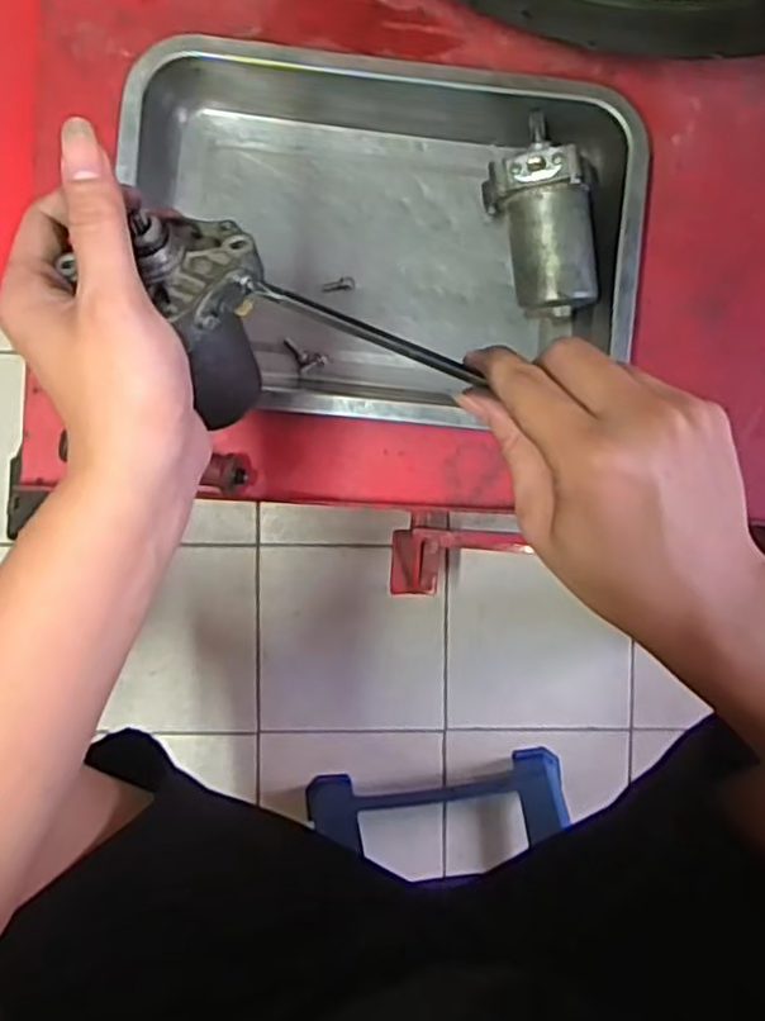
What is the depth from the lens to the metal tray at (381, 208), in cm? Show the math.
Edges: (116, 171), (649, 171)
Physical span across the view ≈ 33.0 cm
Span in pixels = 649 − 116 = 533 px
Focal length ≈ 810 px
Depth = focal length × physical span / span in pixels = 810 × 33.0 / 533 = 50.2 cm
